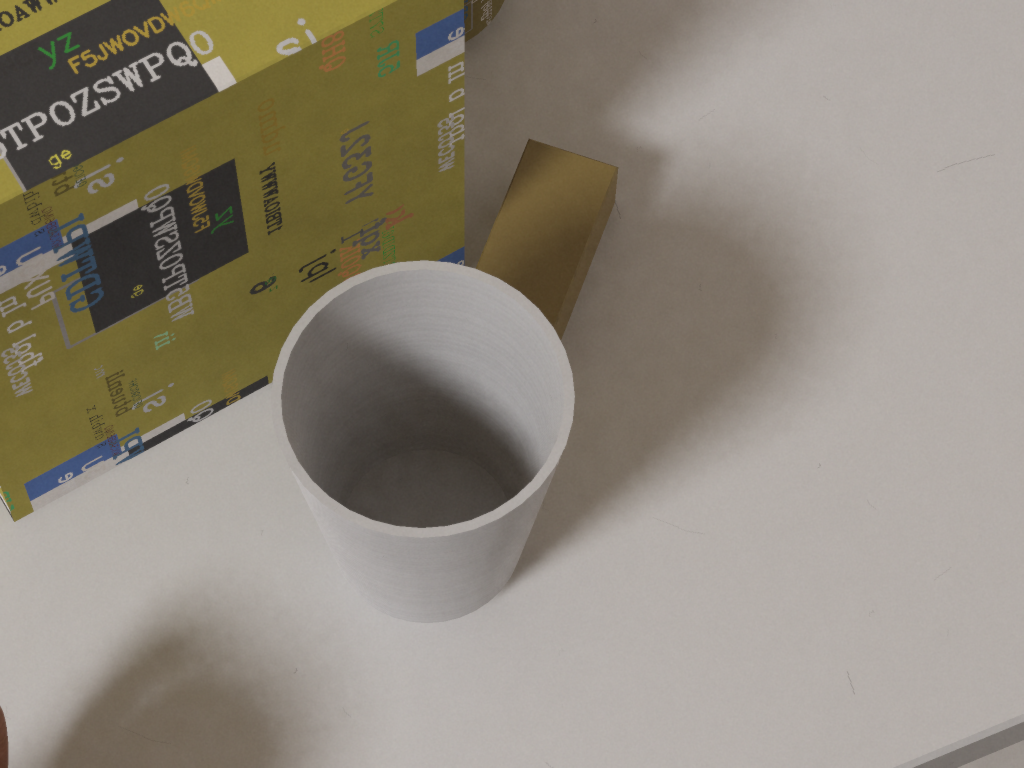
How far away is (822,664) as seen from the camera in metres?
0.928

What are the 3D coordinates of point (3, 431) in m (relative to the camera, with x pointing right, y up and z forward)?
(-0.156, -0.015, 0.885)

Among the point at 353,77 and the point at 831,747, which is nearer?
the point at 353,77

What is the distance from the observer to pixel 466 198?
0.997 metres

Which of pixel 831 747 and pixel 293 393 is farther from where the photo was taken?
pixel 831 747

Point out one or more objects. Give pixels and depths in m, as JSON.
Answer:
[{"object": "cup", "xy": [423, 431], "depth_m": 0.943}]

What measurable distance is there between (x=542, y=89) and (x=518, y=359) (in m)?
0.165

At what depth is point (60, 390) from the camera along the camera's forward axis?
0.883m

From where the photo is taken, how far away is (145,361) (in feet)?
2.951

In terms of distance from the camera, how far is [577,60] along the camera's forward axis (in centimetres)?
102.0

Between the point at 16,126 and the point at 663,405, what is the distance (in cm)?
27.2

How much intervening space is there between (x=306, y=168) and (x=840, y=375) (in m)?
0.217

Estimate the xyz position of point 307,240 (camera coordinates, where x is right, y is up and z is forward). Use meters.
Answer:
(-0.063, 0.045, 0.893)

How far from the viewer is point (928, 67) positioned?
1021mm

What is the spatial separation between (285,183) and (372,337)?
0.061 meters

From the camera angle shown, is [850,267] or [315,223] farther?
[850,267]

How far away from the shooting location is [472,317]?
2.885ft

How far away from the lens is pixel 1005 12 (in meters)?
1.031
